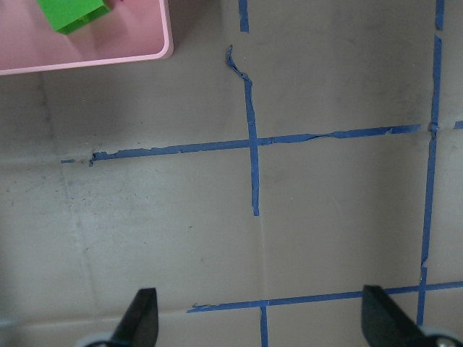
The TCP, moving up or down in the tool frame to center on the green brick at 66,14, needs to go 8.3 inches up.
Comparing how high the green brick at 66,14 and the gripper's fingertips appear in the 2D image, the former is higher.
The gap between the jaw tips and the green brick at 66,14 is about 14.2 inches.
